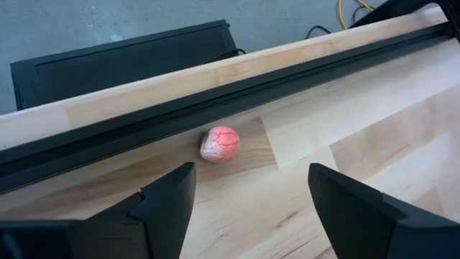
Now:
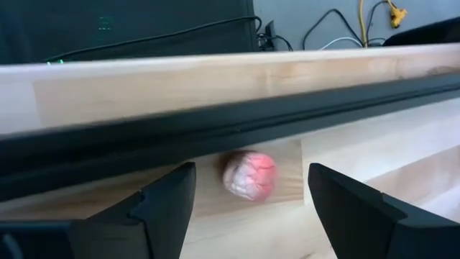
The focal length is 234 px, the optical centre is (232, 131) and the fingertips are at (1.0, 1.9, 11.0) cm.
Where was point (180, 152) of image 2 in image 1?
[162, 131]
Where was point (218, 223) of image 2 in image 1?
[206, 189]
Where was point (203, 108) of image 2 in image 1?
[171, 100]
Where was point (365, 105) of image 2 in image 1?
[300, 77]
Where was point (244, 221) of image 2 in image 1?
[227, 186]
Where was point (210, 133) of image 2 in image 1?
[180, 115]
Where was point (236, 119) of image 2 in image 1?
[196, 103]
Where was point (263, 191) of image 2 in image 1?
[227, 149]
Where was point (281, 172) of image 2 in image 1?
[249, 143]
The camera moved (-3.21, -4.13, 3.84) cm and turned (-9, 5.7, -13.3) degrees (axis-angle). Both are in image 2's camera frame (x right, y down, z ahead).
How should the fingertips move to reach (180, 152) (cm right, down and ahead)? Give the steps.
Same point in image 1: (162, 131)
Lens distortion: small
With the camera's turn undone = (162, 131) rotated by (9, -5.7, 13.3) degrees = (141, 74)
Shift in y = 74 - 152 = -78 px
Pixels from centre = 74 - 131 = -57 px
Depth = (focal length * move down - pixels from centre * move ahead) / shift = (234 * (-4.13) - (-57) * 3.84) / (-78) = (-966.42 - (-218.88)) / (-78) = -747.54 / (-78) = 9.6 cm
Right of the camera = (x - centre x) * depth / focal length = (180 - 232) * 9.6 / 234 = -2.1 cm
Down from the camera = (y - centre y) * depth / focal length = (152 - 131) * 9.6 / 234 = 0.9 cm
Offset = (right, down, depth) - fingertips = (-2.1, 0.9, 9.6) - (1.0, 1.9, 11.0) = (-3.1, -1.0, -1.4) cm
Between the fingers? maybe
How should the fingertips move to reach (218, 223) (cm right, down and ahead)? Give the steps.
Same point in image 1: (206, 189)
Lens distortion: small
With the camera's turn undone = (206, 189) rotated by (9, -5.7, 13.3) degrees = (175, 142)
Shift in y = 142 - 223 = -81 px
Pixels from centre = 142 - 131 = 11 px
Depth = (focal length * move down - pixels from centre * move ahead) / shift = (234 * (-4.13) - 11 * 3.84) / (-81) = (-966.42 - 42.24) / (-81) = -1008.66 / (-81) = 12.5 cm
Right of the camera = (x - centre x) * depth / focal length = (218 - 232) * 12.5 / 234 = -0.7 cm
Down from the camera = (y - centre y) * depth / focal length = (223 - 131) * 12.5 / 234 = 4.9 cm
Offset = (right, down, depth) - fingertips = (-0.7, 4.9, 12.5) - (1.0, 1.9, 11.0) = (-1.7, 3.0, 1.5) cm
Between the fingers? no
